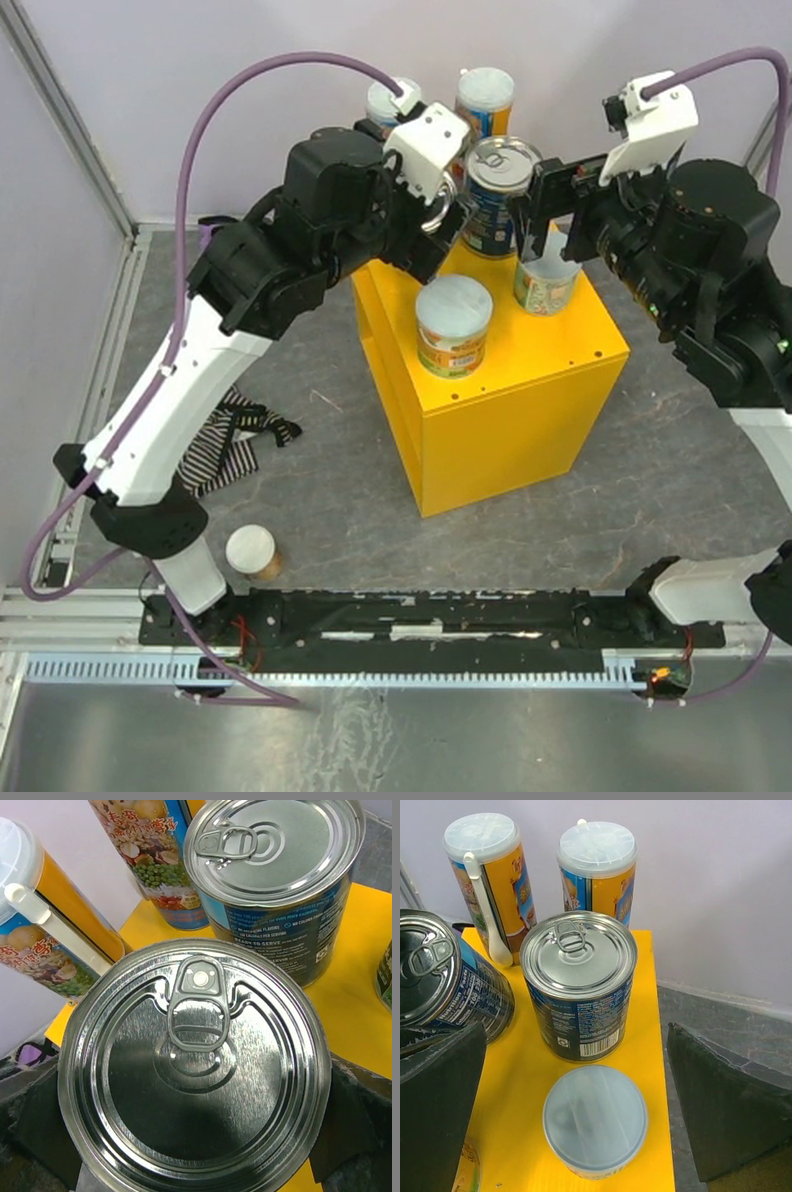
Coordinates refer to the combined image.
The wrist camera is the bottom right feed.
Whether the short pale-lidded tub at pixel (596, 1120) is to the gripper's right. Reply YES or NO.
YES
